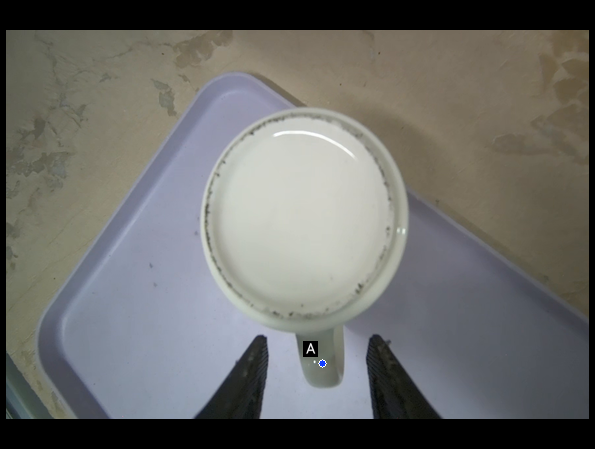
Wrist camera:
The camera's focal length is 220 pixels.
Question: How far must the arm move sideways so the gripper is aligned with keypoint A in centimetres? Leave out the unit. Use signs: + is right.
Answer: 0.3

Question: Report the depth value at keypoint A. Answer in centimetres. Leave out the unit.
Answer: 9.0

